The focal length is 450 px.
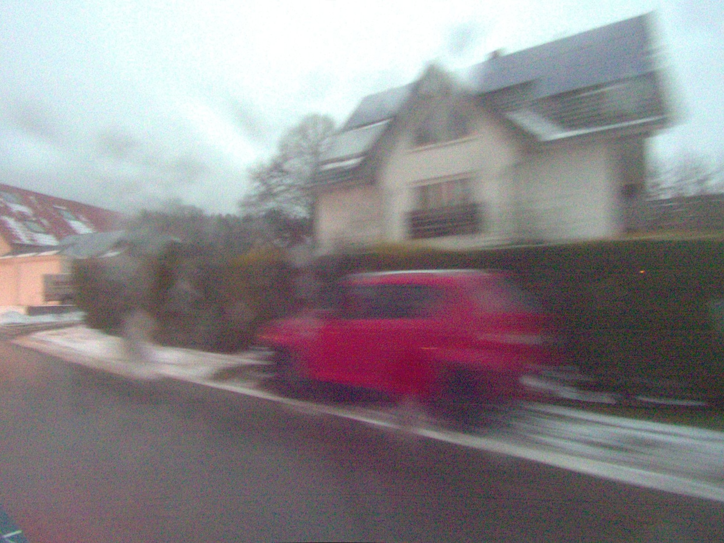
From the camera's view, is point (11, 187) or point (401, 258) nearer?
point (401, 258)

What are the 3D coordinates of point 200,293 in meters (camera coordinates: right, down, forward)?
(-3.47, 0.46, 9.48)

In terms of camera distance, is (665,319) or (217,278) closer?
(665,319)

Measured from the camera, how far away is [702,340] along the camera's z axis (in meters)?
5.17

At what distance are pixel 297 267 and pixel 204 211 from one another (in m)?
21.1

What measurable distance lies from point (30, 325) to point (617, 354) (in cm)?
1834

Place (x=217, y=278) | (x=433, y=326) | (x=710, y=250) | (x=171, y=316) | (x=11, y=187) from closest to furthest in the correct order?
1. (x=433, y=326)
2. (x=710, y=250)
3. (x=217, y=278)
4. (x=171, y=316)
5. (x=11, y=187)

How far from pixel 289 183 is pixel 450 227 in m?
19.9

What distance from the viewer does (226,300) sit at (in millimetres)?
9302

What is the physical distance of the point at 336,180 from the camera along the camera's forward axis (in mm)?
16850

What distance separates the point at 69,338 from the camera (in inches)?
441

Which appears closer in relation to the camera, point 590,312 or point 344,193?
point 590,312

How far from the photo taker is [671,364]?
524 centimetres

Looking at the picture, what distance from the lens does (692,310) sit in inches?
205

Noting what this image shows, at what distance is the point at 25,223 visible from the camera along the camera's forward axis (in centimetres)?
3137

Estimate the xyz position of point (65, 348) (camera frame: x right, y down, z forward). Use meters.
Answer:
(-6.63, 1.68, 9.71)

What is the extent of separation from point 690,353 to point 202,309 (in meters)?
8.20

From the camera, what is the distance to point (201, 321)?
9.72 metres

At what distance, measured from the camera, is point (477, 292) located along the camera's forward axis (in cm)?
457

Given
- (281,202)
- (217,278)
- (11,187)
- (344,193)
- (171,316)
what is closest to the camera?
(217,278)

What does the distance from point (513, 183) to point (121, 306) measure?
11439mm

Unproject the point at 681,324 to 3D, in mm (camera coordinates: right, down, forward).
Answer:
(3522, 569, 5235)

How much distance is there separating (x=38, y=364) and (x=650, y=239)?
2501 cm
